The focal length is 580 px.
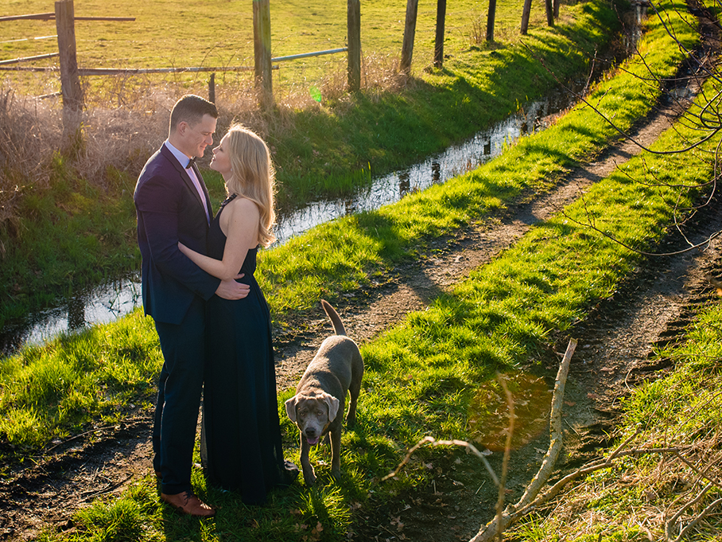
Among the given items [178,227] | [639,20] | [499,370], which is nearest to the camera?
[178,227]

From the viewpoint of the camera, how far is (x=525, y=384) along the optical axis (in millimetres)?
5577

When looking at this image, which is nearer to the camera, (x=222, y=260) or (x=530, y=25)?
(x=222, y=260)

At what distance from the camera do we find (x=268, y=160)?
145 inches

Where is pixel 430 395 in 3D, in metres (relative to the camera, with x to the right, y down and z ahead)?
(0.65, 1.16, 5.41)

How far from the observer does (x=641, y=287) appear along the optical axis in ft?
23.6

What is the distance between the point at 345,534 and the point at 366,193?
8628 millimetres

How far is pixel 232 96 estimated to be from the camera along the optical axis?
40.4 ft

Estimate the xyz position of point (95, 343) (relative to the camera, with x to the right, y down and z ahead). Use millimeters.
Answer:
(-2756, 750, 6025)

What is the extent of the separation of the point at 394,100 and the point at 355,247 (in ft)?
25.5

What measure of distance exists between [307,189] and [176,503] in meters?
8.38

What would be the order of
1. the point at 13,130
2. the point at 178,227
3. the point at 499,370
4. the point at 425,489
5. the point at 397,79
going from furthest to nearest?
the point at 397,79
the point at 13,130
the point at 499,370
the point at 425,489
the point at 178,227

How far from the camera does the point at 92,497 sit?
4147mm

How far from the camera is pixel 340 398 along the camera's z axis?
14.2ft

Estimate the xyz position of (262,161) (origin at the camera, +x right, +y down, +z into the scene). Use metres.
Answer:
(-0.62, -0.68, 3.60)

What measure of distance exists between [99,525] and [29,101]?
804cm

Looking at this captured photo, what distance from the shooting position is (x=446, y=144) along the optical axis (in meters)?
14.7

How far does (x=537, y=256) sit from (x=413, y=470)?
436cm

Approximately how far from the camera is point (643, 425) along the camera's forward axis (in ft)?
16.0

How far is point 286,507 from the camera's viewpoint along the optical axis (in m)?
4.05

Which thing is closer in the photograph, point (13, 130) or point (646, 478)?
point (646, 478)

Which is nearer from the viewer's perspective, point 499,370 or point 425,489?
point 425,489

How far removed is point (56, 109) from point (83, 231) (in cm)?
254
